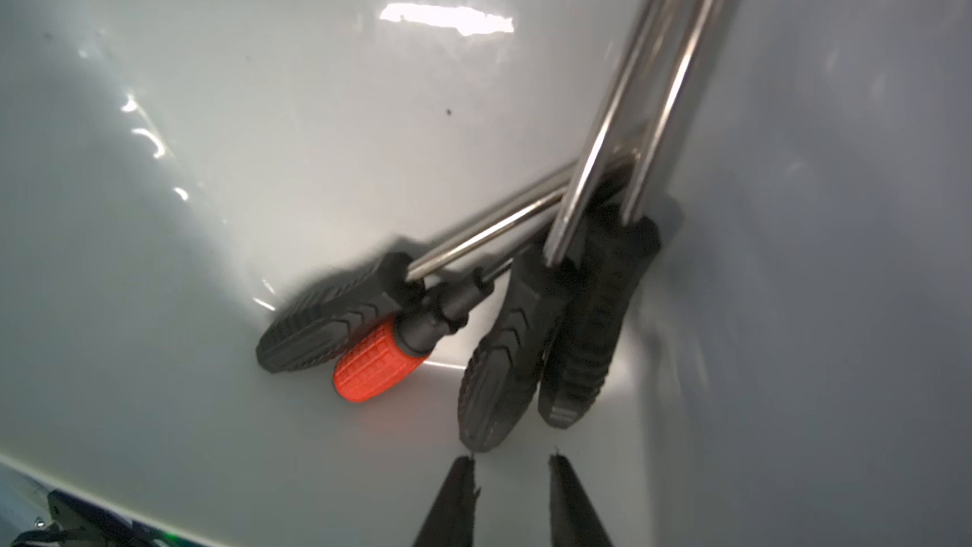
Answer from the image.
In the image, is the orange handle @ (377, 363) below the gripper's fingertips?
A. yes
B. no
B
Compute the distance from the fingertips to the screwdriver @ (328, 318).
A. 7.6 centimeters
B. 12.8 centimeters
A
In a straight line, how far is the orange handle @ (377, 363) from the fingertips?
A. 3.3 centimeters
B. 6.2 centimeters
B
